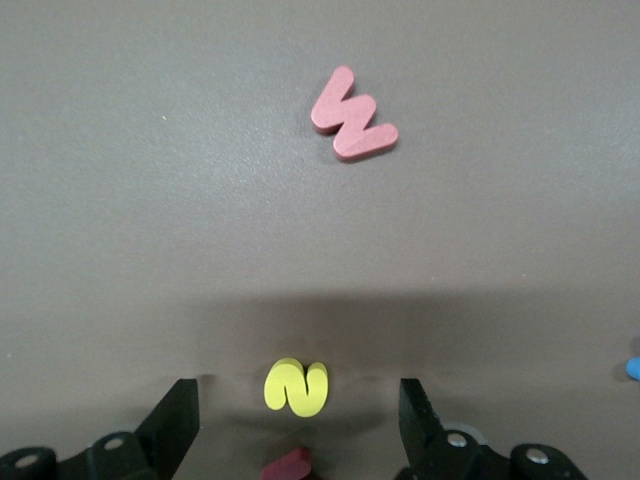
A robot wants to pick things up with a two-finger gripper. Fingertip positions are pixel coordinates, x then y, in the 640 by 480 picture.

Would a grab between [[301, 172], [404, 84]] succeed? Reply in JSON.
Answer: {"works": true}

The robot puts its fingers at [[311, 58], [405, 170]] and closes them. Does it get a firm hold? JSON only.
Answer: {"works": true}

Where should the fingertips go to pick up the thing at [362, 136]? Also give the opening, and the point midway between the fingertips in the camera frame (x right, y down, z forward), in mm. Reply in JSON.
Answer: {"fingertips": [[301, 158], [394, 86]], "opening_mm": 46, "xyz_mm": [10, -48, 153]}

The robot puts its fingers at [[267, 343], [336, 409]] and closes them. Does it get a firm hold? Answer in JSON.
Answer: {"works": true}

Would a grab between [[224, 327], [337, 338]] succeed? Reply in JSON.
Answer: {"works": false, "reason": "misses"}

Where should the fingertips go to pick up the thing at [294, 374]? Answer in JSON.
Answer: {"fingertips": [[289, 432], [301, 333]]}

